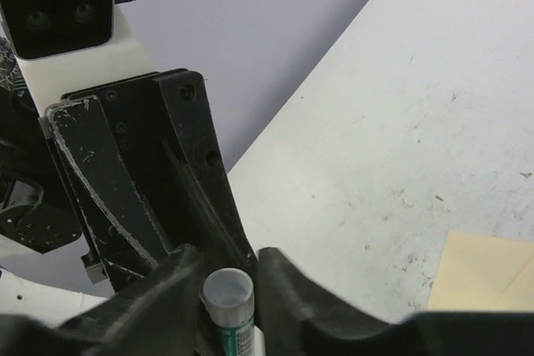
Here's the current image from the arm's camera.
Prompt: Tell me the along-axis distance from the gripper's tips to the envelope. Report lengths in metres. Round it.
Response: 0.12

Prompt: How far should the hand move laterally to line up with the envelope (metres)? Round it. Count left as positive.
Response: -0.29

